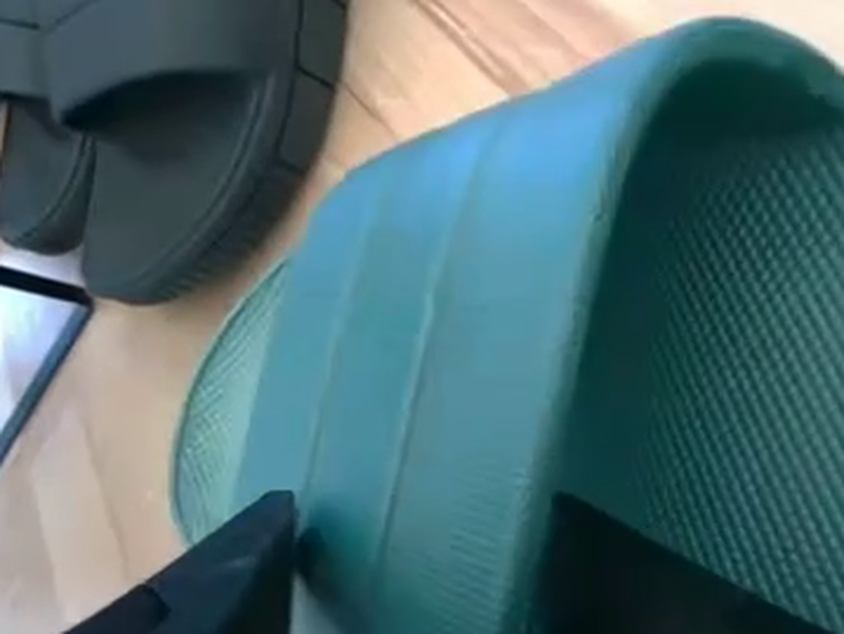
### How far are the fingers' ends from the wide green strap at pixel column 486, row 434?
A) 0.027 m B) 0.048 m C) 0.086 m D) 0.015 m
A

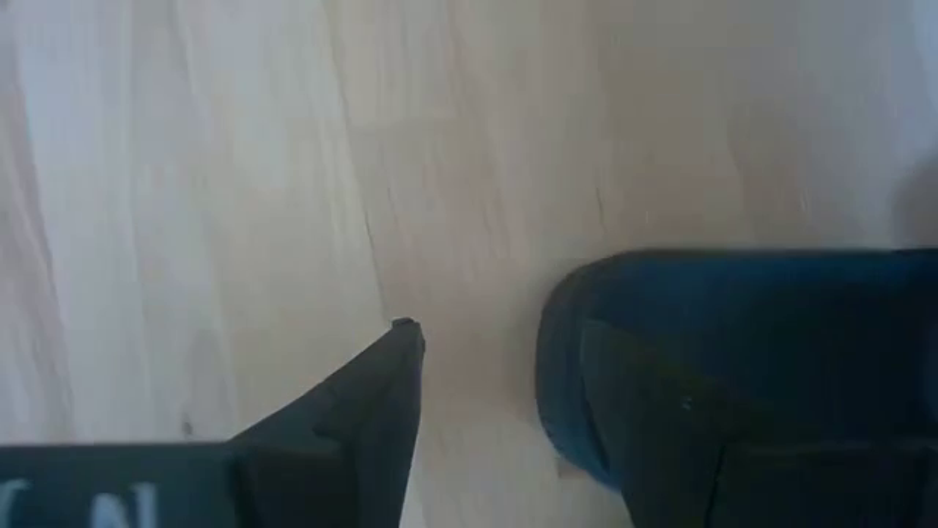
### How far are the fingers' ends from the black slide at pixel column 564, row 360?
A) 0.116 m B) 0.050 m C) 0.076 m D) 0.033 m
B

